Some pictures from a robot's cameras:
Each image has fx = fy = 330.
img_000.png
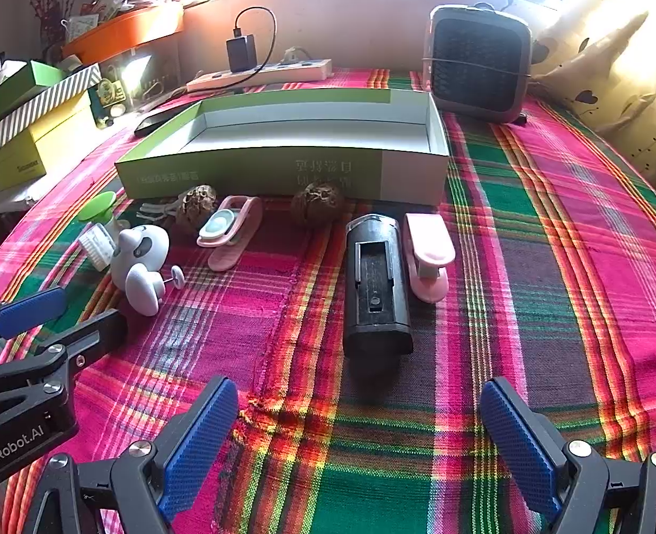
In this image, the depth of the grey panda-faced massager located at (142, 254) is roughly 0.154 m.
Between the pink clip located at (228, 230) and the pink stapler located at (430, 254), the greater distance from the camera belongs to the pink clip.
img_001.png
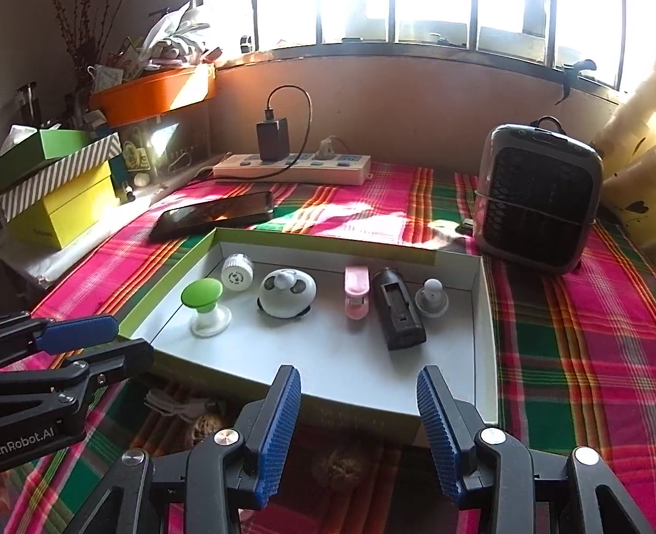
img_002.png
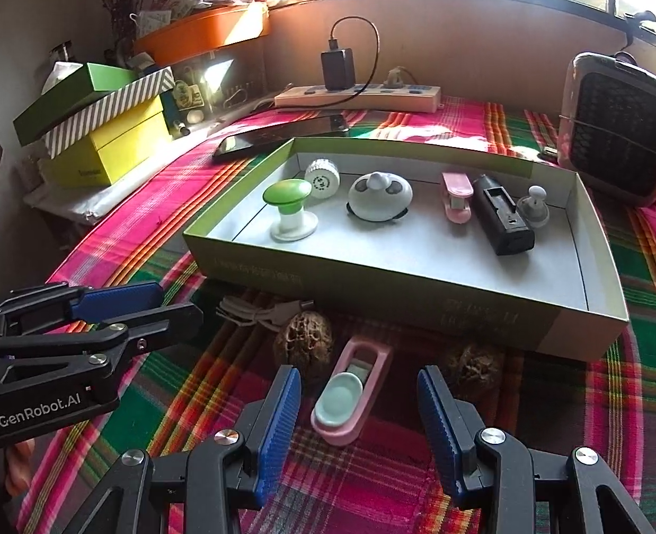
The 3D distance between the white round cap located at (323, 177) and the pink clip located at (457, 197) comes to 0.100 m.
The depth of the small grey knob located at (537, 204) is 0.185 m.
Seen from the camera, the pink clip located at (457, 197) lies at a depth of 0.199 m.
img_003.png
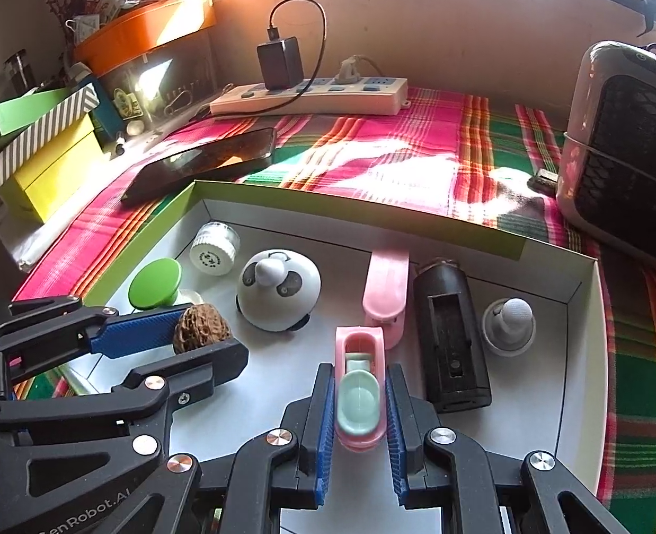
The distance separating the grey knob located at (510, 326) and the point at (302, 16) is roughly 0.532 m.
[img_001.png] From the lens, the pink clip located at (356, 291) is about 0.227 m away.
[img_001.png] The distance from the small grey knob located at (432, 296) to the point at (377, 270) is 0.061 m.
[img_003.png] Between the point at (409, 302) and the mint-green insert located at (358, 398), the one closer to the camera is the mint-green insert located at (358, 398).
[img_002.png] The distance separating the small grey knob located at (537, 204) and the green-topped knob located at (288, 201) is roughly 0.166 m.
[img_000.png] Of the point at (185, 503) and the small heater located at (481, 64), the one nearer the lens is the point at (185, 503).
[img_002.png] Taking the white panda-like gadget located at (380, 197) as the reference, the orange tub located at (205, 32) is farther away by 0.205 m.
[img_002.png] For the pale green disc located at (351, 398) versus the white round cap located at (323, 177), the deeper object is the white round cap.
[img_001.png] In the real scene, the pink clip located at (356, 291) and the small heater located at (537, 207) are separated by 0.179 m, point to point.
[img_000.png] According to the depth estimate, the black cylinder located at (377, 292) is 0.122 m from the camera.
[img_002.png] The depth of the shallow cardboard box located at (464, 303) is 0.130 m.
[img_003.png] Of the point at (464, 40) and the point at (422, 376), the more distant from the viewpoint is the point at (464, 40).
